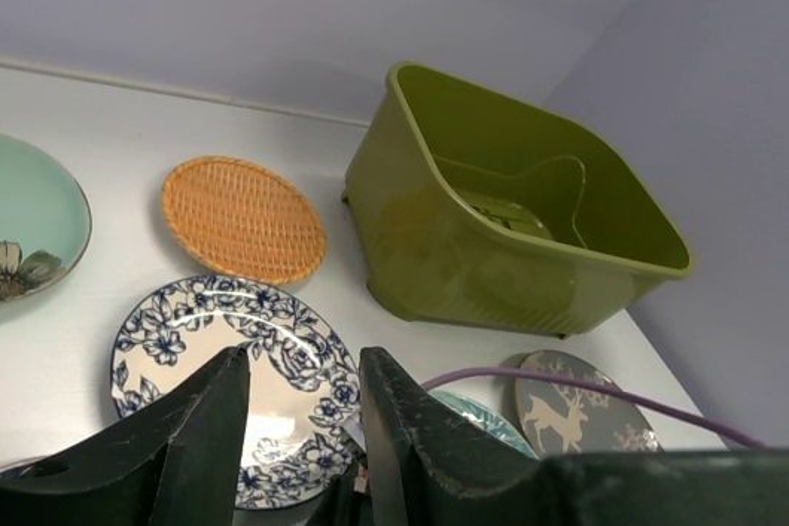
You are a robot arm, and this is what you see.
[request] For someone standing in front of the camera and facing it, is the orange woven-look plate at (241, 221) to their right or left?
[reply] right
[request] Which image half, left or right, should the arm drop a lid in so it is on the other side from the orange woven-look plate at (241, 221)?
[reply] right
